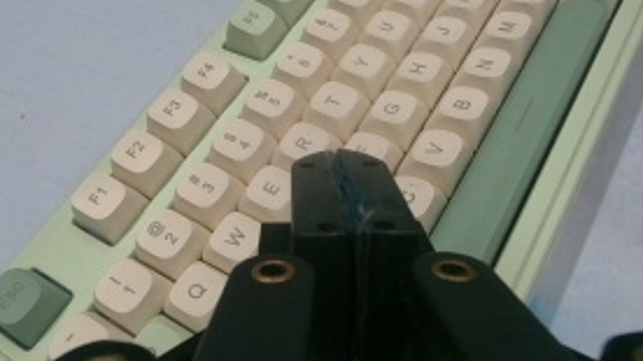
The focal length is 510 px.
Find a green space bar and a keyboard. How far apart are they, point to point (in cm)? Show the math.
Green space bar: at (481, 213), depth ≈ 13.8 cm
Keyboard: at (436, 59), depth ≈ 16.7 cm
Difference in the image plane ≈ 5.2 cm
Depth difference = 16.7 − 13.8 = 2.9 cm
Total distance = √(difference in the image plane² + depth difference²) = √(5.2² + 2.9²) = 6.0 cm
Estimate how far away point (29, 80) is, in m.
0.26
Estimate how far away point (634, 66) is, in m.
0.19
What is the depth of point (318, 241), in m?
0.08
